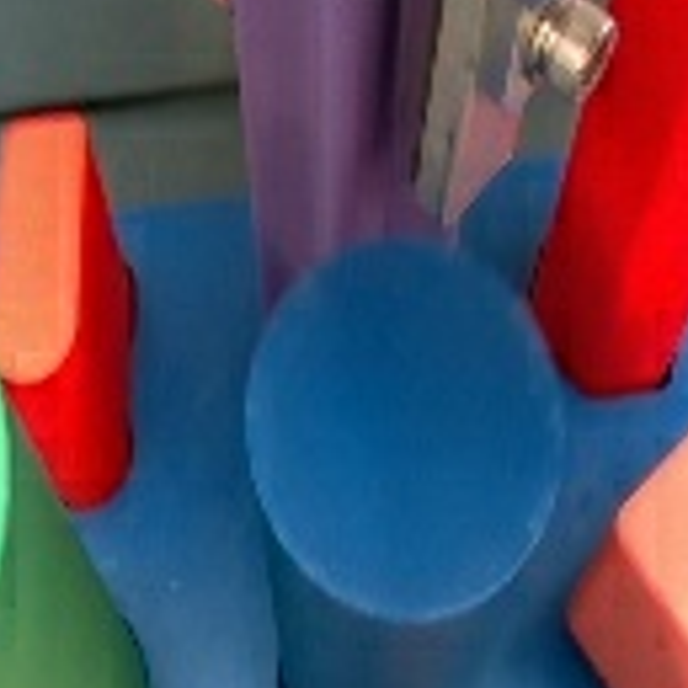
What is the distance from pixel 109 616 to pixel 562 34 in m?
0.113

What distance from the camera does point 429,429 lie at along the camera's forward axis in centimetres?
10.7

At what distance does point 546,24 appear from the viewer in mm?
114

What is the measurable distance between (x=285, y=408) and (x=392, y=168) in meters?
0.058

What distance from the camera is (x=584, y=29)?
11.3 cm

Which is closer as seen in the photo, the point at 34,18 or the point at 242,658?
the point at 242,658

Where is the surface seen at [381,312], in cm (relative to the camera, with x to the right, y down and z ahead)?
(0.5, -0.3, 11.3)

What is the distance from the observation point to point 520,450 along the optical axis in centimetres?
10.6

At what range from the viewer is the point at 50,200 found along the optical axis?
180mm

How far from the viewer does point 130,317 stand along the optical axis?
0.731ft

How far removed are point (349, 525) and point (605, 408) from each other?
136 millimetres

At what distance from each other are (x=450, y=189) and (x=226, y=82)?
0.670 feet

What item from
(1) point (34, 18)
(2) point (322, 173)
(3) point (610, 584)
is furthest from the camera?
(1) point (34, 18)

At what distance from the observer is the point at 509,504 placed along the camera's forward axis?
10.3 cm

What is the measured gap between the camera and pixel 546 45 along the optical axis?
0.376 ft

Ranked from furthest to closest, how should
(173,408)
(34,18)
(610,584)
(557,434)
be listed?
(34,18), (173,408), (610,584), (557,434)

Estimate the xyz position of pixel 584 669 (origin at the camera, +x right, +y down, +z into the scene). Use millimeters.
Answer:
(53, 54, 196)

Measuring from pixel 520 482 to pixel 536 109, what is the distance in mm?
236

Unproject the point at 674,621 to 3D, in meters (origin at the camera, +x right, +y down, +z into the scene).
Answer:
(0.057, 0.035, 0.150)

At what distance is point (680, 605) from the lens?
0.491ft

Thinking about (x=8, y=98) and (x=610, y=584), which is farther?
(x=8, y=98)

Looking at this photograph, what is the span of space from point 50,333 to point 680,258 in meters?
0.133
